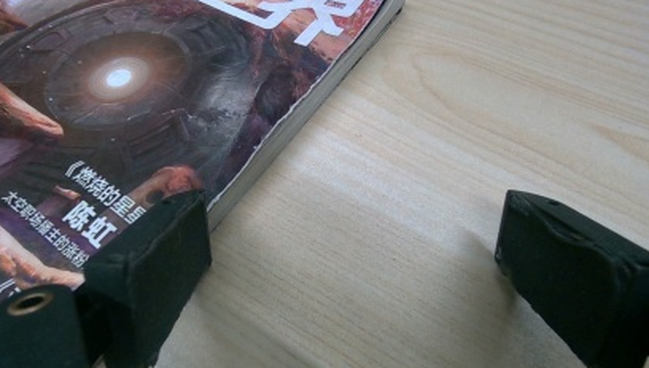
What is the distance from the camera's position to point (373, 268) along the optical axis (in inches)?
3.90

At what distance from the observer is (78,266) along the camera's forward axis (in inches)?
3.55

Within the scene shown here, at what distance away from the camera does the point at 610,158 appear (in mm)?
117

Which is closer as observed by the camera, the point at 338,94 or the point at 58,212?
the point at 58,212

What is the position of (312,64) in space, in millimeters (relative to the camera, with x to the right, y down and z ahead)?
(-4, -43, 123)

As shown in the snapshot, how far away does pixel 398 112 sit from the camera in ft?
0.41

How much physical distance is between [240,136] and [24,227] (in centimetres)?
6.6

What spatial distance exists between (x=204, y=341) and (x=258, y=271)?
2.2 centimetres

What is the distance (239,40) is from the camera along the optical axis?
0.13 metres

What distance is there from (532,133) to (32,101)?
0.576ft

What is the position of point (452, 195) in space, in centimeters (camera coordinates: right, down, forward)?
(4.1, 0.4, 11.0)

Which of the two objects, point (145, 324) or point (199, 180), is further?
point (199, 180)

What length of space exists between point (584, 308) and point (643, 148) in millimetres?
91

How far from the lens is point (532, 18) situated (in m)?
0.15

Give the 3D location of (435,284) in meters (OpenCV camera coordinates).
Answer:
(0.031, 0.028, 0.097)

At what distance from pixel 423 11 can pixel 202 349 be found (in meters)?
0.15

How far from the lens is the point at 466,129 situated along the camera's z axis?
0.12 metres

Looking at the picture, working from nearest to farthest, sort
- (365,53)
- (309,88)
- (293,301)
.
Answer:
1. (293,301)
2. (309,88)
3. (365,53)

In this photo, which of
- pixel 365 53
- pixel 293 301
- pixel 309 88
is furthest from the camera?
pixel 365 53

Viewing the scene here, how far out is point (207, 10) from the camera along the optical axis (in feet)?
0.46

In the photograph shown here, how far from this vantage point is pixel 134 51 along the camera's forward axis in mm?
130

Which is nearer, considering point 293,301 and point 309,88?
point 293,301

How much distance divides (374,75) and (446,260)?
2.95 inches
